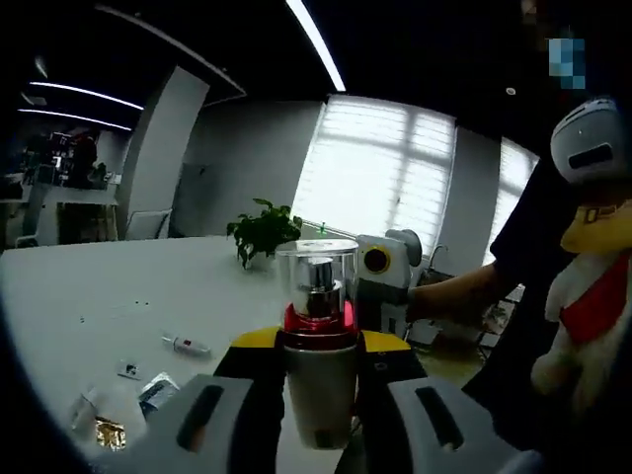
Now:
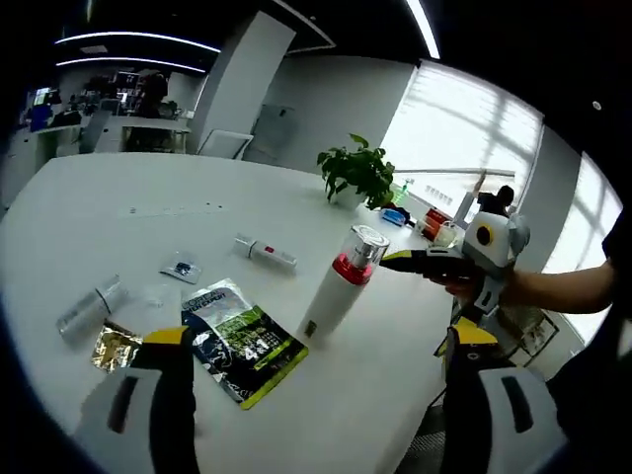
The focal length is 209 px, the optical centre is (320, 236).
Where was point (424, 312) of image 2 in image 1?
hidden
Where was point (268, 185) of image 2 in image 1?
[187, 265]
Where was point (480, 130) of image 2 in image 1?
[392, 151]
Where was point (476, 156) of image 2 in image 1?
[392, 177]
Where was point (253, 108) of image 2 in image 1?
[173, 170]
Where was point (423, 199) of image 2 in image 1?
[345, 232]
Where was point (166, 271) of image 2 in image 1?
[121, 373]
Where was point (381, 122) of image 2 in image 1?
[294, 168]
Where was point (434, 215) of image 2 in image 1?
hidden
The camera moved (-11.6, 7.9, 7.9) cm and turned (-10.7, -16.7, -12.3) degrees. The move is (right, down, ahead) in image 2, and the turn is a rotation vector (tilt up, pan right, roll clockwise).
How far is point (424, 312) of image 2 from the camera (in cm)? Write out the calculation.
In image 1: hidden, so can't triangulate
Depth ≈ 42.6 cm
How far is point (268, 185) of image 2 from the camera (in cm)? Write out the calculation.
In image 1: (187, 265)
Lens distortion: too large to triangulate
Depth ≈ 82.8 cm
